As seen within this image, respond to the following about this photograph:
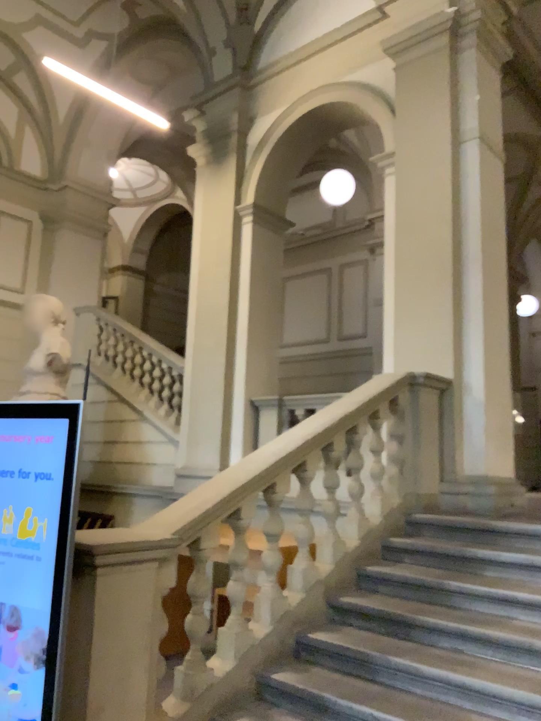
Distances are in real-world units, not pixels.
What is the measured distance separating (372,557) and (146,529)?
73.4 inches

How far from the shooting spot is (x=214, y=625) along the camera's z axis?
2.98 m

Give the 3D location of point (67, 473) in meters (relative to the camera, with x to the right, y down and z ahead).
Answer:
(-0.75, 0.42, 2.22)

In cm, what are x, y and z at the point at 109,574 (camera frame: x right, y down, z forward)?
(-65, 87, 244)

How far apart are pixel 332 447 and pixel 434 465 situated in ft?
3.53

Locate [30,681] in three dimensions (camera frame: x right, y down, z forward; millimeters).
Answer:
(-842, 1131, 2123)

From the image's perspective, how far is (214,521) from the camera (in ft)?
9.78

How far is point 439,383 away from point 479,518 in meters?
1.13

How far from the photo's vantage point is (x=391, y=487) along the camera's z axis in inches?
173

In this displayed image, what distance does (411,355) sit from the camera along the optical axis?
16.3 ft

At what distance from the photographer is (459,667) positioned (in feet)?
9.23

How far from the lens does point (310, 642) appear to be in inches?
128

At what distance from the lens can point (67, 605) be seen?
7.32 feet

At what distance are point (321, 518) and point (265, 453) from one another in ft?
2.44

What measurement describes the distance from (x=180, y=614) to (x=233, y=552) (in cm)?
43

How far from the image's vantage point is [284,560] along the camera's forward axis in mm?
3855

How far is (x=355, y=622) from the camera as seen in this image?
11.1 feet

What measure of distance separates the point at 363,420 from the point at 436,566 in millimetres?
1046
